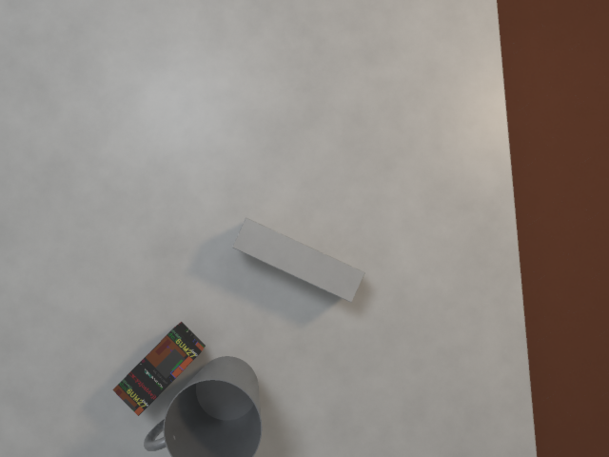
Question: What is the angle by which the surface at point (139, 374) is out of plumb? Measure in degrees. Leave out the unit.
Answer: 90

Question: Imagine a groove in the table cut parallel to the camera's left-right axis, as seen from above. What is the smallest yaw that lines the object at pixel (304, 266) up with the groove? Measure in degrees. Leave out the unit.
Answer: 25

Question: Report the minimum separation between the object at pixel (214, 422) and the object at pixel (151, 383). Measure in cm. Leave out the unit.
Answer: 1.4

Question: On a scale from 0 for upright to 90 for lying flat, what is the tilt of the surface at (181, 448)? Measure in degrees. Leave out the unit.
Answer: 4

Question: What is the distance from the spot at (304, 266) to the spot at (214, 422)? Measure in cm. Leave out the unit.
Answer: 22.1

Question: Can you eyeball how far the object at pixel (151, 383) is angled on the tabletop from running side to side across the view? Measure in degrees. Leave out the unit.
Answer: 46

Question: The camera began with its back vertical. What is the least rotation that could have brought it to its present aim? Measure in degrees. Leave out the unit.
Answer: 86

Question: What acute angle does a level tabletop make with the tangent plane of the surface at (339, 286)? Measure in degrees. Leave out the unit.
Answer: 0

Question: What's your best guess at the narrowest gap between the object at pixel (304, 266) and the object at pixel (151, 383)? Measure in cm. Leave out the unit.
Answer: 11.5

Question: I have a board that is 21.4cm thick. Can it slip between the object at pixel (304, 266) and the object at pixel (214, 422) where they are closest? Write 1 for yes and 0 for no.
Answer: 0

